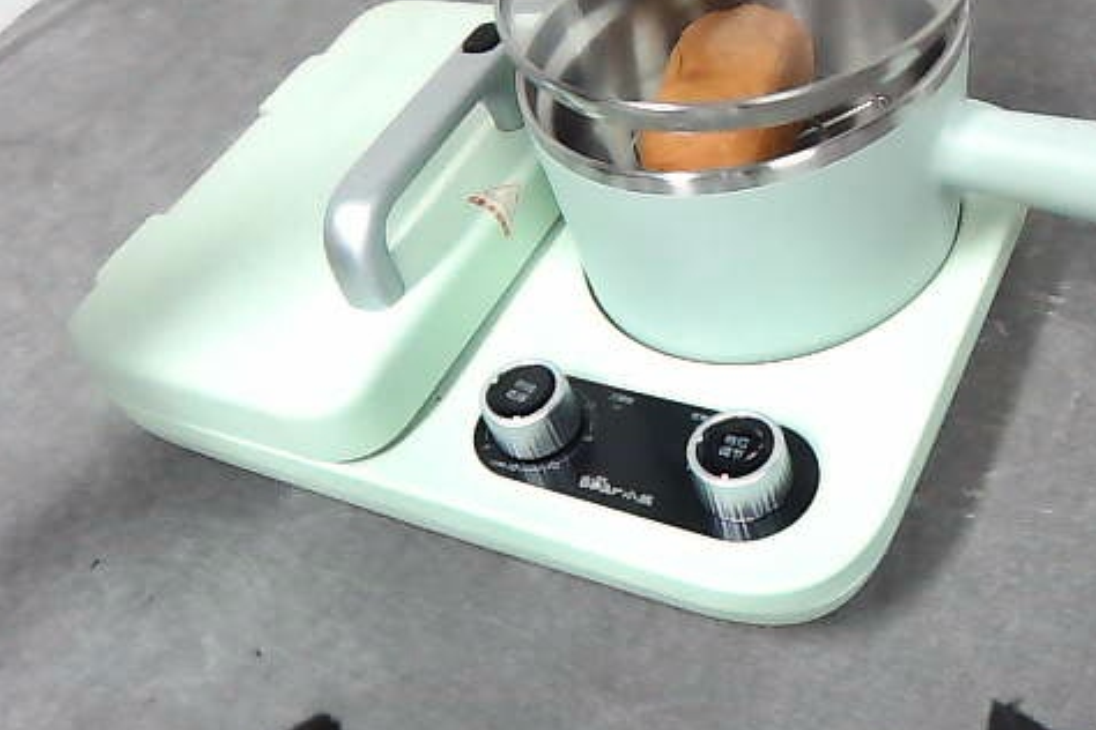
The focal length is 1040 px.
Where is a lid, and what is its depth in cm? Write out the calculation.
Pixel: (590, 15)
Endpoints: (505, 38), (939, 38)
Span in the image = 939 - 505 = 434 px
Physical span ≈ 14.8 cm
Depth = focal length · physical span / span in the image = 1040 · 14.8 / 434 = 35.5 cm
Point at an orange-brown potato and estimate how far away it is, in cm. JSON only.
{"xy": [750, 49], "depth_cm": 36.2}
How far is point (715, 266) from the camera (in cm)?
35.1
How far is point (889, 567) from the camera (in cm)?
38.9
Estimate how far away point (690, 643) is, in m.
0.387
